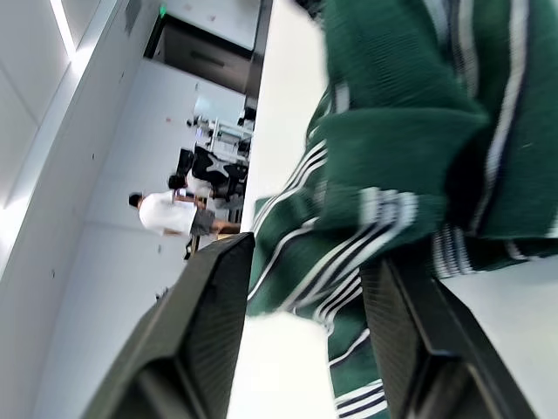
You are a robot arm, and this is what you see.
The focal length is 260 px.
Q1. From where the camera is, is pixel x=412, y=78 the more distant one compared to pixel x=350, y=291?
A1. no

Q2. Estimate, in the real 3D scene, the distance from pixel x=412, y=78 to pixel x=350, y=291. [inches] Leave out the unit.
A2. 3.0

Q3. Determine whether pixel x=197, y=275 is located at a distance greater than 1.4 in from the camera.
A3. yes

